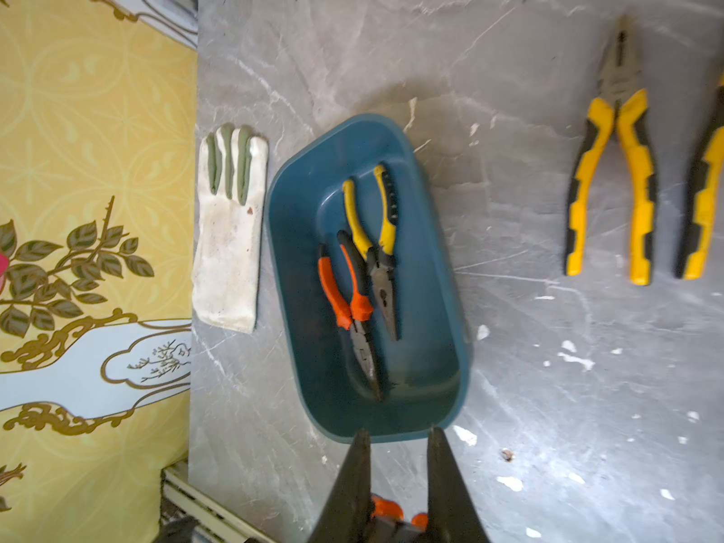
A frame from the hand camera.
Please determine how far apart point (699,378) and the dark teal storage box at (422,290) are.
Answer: 7.9 in
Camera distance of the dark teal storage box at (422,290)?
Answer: 11.1 in
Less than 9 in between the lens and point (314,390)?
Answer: No
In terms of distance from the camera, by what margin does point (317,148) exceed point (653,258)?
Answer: 3.4 in
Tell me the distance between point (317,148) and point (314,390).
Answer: 8.1 in
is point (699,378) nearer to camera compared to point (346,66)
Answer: Yes
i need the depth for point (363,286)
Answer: 12.0 in
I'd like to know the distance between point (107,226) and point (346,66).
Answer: 15.6 in
